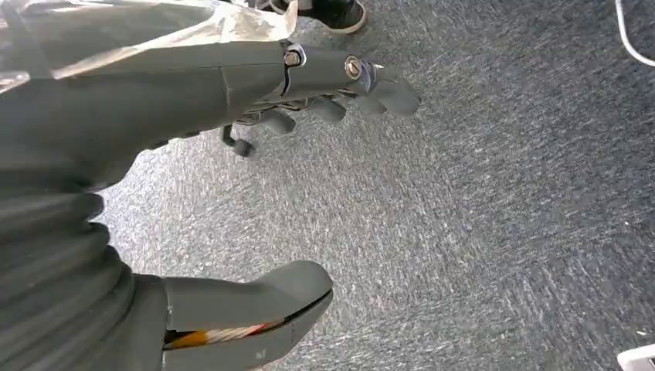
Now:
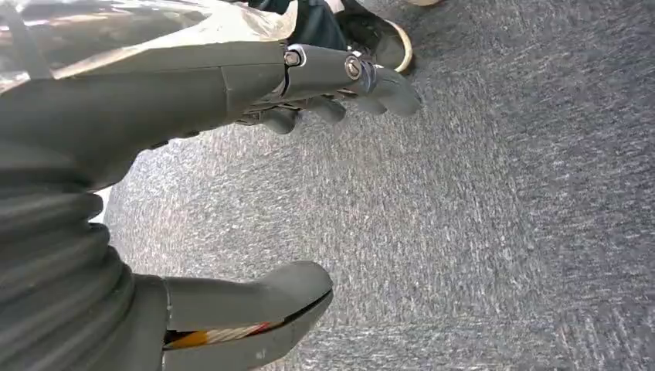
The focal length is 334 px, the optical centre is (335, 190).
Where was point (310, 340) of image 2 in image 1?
[294, 357]
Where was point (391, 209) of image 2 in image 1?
[348, 218]
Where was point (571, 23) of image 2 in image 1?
[468, 32]
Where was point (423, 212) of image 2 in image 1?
[375, 215]
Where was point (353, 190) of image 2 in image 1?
[311, 208]
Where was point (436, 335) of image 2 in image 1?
[404, 325]
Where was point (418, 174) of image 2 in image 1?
[365, 182]
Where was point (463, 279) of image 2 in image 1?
[418, 269]
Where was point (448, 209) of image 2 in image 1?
[396, 208]
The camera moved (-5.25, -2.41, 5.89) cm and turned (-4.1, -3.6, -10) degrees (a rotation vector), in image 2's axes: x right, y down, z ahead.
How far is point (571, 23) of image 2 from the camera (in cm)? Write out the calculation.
In image 1: (468, 32)
Lens distortion: small
With the camera's turn undone = (468, 32) rotated by (4.1, 3.6, 10) degrees = (528, 26)
Disparity in x = 528 - 571 = -43 px
Pixels from centre = 528 - 335 = 193 px
Depth = (focal length · move right - pixels from centre · move ahead) / disparity = (334 · (-5.25) - 193 · 5.89) / (-43) = (-1753.5 - 1136.77) / (-43) = -2890.27 / (-43) = 67.2 cm
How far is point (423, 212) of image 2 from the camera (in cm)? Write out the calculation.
In image 1: (375, 215)
Lens distortion: small
With the camera's turn undone = (375, 215) rotated by (4.1, 3.6, 10) degrees = (393, 200)
Disparity in x = 393 - 423 = -30 px
Pixels from centre = 393 - 335 = 58 px
Depth = (focal length · move right - pixels from centre · move ahead) / disparity = (334 · (-5.25) - 58 · 5.89) / (-30) = (-1753.5 - 341.62) / (-30) = -2095.12 / (-30) = 69.8 cm
